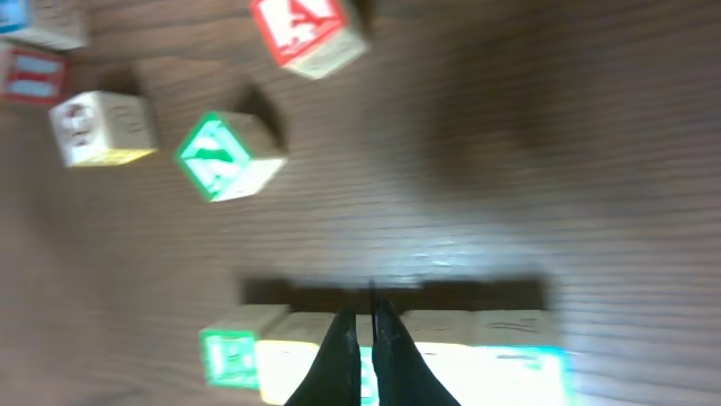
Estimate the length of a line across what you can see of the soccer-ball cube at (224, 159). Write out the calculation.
True span ≈ 4.3 cm
Edge pixels: (197, 187), (262, 122)
Apparent span = sqrt((262 - 197)^2 + (187 - 122)^2) = 92 px
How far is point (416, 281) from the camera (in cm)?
16.5
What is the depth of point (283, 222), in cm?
18.3
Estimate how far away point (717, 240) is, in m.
0.127
